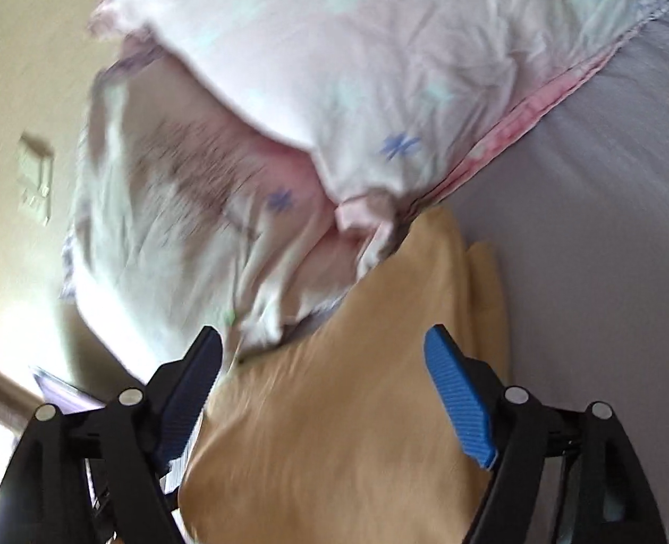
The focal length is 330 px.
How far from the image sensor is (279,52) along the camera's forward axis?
16.8 cm

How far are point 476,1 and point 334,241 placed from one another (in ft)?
0.79

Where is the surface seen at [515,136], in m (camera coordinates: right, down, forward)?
(0.140, -0.102, 0.207)

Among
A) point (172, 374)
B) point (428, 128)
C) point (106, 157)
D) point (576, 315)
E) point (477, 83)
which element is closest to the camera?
point (172, 374)

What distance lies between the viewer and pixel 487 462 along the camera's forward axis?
64 millimetres

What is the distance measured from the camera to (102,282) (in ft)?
1.08

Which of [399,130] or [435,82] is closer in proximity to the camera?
[435,82]

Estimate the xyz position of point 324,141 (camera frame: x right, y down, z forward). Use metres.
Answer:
(-0.007, -0.091, 0.216)

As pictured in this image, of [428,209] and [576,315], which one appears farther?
[428,209]

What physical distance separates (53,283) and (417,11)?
0.82 meters

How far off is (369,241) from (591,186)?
189mm

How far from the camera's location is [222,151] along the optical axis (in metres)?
0.26

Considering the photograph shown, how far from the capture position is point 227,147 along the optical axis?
0.848 feet

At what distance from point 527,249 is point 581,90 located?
13.8 centimetres

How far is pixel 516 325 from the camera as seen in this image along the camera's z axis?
0.528ft

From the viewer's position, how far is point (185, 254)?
0.29 meters

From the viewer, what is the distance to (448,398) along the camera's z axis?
9.2 centimetres
